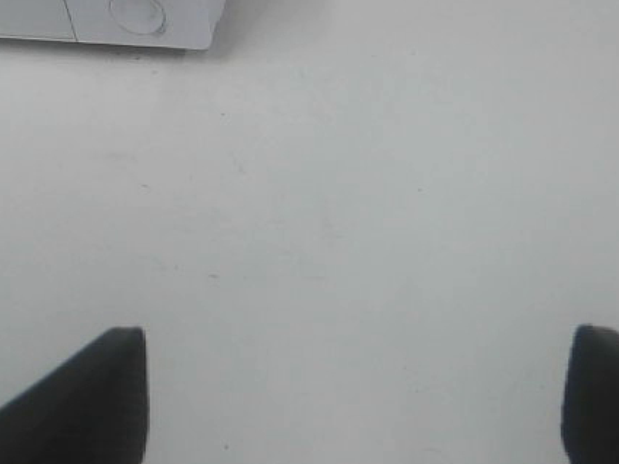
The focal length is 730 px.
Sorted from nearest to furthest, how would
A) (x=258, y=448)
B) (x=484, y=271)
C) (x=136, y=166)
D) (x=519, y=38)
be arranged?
(x=258, y=448)
(x=484, y=271)
(x=136, y=166)
(x=519, y=38)

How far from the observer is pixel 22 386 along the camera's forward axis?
0.383 m

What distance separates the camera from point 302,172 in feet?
1.545

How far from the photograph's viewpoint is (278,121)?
50.0cm

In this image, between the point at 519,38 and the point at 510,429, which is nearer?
the point at 510,429

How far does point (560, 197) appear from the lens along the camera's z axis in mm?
458

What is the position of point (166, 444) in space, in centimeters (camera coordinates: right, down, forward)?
(-6.8, 10.2, 36.4)

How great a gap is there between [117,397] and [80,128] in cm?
41.8

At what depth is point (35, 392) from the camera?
3.83 inches

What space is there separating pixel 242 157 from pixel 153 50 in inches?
5.15

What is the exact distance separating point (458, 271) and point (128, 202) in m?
0.204

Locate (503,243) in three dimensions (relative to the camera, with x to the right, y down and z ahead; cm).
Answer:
(11.7, 0.7, 43.5)

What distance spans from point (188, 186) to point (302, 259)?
0.092 metres

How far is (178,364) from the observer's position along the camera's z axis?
0.389m

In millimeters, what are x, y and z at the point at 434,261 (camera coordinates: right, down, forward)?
(74, 17, 428)

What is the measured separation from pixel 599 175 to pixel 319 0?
0.868ft

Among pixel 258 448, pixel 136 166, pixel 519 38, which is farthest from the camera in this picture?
pixel 519 38

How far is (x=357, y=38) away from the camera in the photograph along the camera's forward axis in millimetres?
556

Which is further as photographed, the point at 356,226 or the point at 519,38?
the point at 519,38

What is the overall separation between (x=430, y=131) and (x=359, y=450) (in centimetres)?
22.8

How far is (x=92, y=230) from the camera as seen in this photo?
442mm

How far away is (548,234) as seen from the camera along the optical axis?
0.440 metres
